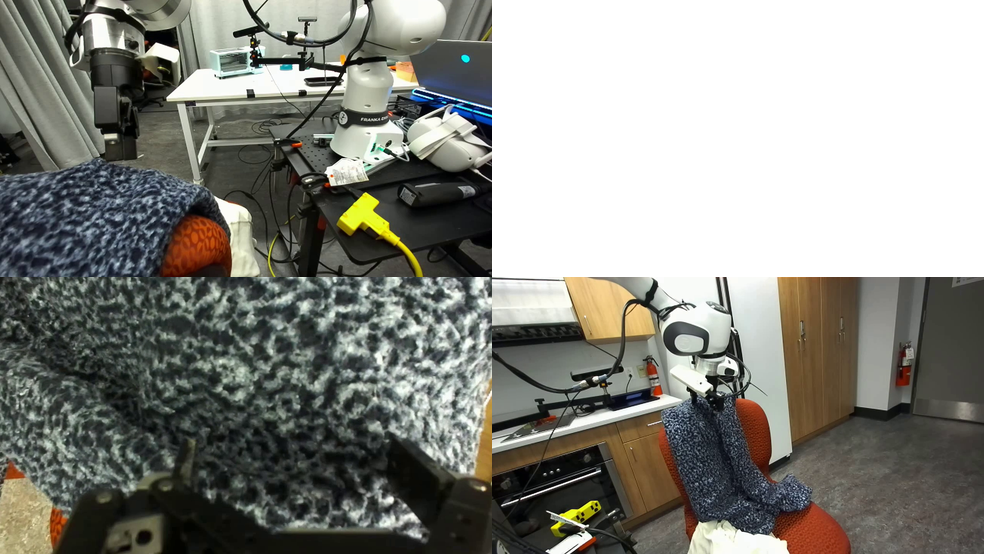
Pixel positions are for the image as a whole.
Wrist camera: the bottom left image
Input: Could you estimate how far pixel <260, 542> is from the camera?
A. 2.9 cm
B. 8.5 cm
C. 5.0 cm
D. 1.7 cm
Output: B.
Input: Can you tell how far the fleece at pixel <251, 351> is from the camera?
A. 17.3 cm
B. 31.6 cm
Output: A.
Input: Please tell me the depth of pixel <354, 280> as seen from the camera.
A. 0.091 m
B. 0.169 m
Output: B.
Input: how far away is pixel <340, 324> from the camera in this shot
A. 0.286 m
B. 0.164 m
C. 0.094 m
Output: B.
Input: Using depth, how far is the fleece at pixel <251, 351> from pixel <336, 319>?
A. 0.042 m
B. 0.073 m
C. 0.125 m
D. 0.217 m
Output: A.
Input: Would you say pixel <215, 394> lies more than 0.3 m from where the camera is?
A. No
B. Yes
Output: A.
